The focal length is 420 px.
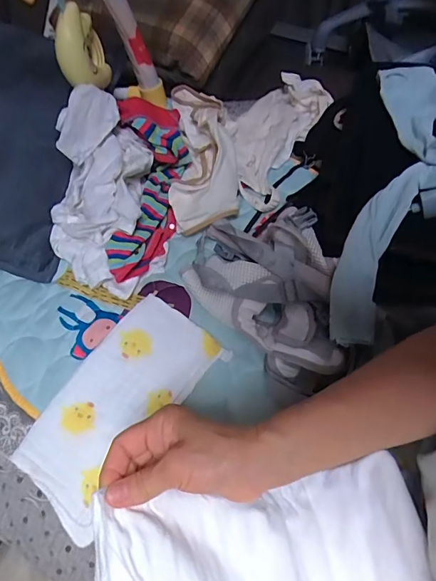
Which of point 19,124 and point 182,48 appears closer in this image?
point 19,124

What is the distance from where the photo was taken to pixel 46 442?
0.480 m

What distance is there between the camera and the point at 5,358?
1.801 ft

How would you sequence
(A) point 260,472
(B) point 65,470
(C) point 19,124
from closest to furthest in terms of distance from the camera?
(A) point 260,472 → (B) point 65,470 → (C) point 19,124

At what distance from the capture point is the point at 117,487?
1.043 feet

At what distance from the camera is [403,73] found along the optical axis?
59.8 centimetres

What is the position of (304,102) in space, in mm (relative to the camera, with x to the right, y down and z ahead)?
(150, -327, 738)

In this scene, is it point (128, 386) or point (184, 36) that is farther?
point (184, 36)

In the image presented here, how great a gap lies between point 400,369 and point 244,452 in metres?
0.140

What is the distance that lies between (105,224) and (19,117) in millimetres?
228

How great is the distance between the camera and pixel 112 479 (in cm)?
32.8

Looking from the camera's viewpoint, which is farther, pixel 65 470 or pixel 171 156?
pixel 171 156

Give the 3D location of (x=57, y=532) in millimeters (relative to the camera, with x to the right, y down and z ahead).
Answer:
(-175, 263, 462)

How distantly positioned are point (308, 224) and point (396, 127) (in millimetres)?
186

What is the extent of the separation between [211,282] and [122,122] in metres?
0.283

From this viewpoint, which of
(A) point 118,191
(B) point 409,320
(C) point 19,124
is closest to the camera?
(B) point 409,320

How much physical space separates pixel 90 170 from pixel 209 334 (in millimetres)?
286

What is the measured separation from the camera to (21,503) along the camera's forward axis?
0.484 m

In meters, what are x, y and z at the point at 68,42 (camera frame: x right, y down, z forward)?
(-0.194, -0.323, 0.553)

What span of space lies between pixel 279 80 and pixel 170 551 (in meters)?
0.783

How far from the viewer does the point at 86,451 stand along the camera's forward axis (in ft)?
1.556

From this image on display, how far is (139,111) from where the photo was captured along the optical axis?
1.996 feet

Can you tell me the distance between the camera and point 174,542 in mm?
317
